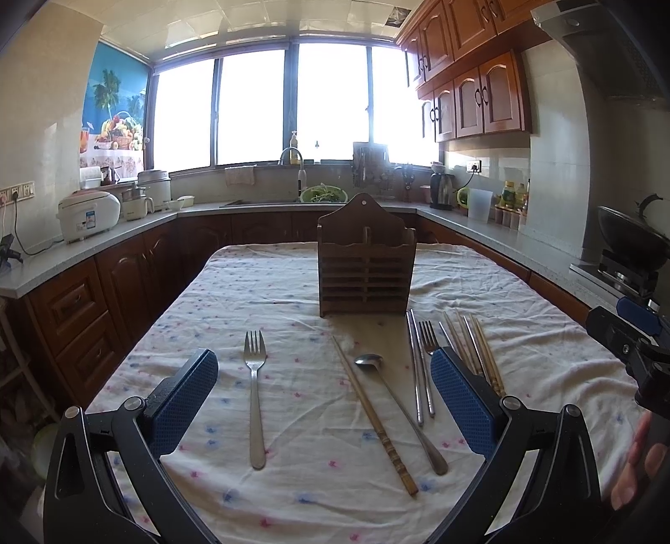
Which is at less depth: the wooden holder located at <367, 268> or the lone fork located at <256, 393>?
I'd say the lone fork.
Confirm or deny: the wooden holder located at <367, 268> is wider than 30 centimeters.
nope
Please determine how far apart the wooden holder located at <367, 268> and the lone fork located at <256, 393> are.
Around 22.9 centimeters.
